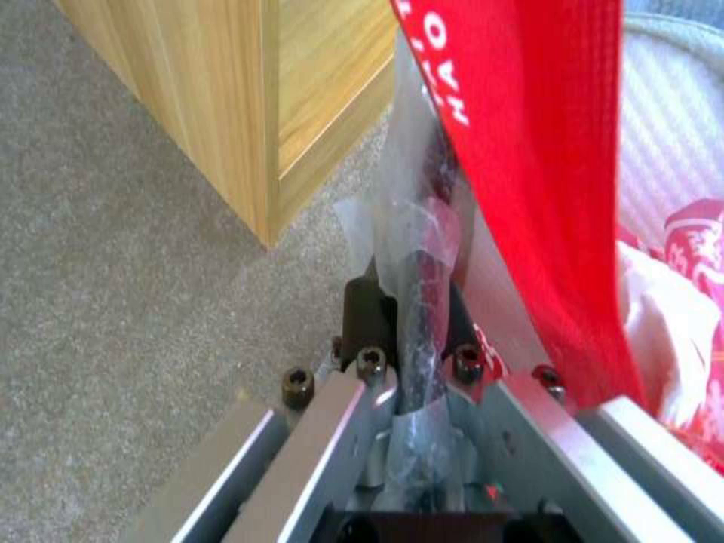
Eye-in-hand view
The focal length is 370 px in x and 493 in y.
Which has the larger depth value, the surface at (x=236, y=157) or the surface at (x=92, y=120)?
The surface at (x=92, y=120).
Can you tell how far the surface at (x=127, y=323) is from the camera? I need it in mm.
359 millimetres.
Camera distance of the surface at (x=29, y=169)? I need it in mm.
384 millimetres.
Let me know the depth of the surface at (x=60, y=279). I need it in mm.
358 millimetres.
